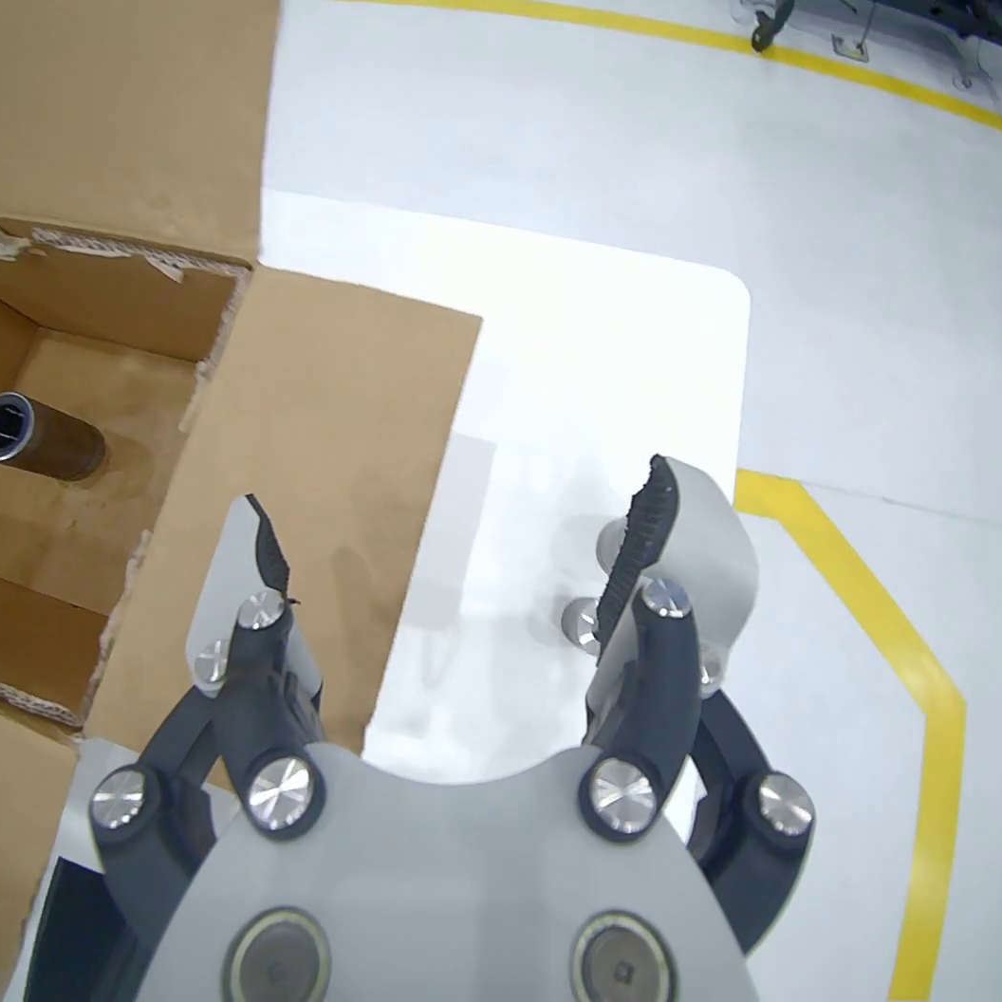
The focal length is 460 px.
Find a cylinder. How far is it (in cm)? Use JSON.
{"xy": [37, 440], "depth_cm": 30.9}
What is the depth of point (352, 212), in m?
0.429
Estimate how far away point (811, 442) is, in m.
0.953
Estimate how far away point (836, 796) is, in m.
0.779
